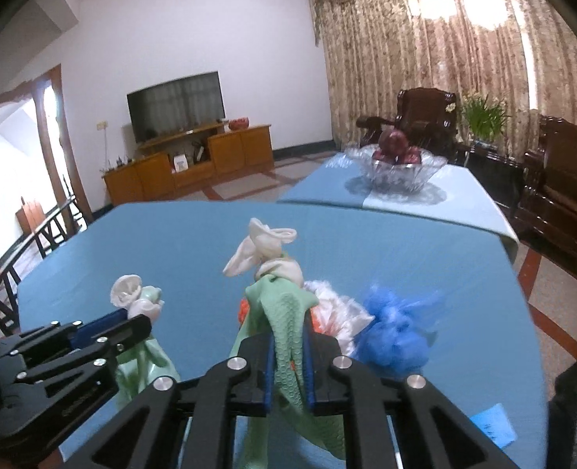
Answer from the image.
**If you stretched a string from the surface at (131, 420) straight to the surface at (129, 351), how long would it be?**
11.7 cm

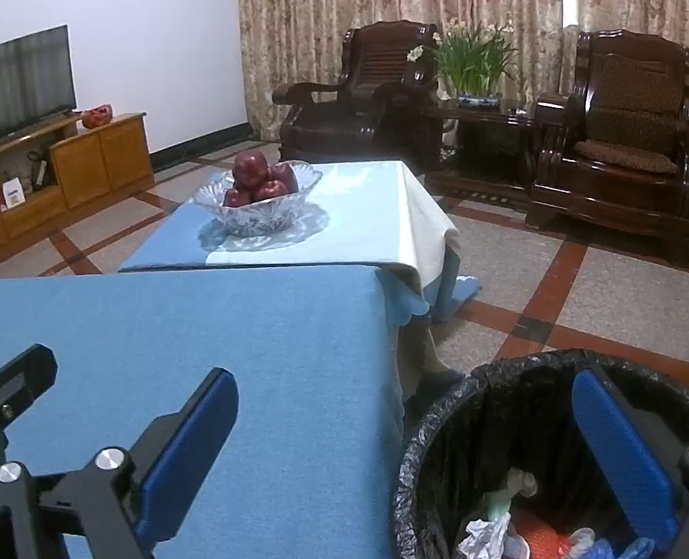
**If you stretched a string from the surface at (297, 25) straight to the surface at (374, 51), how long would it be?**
101.5 cm

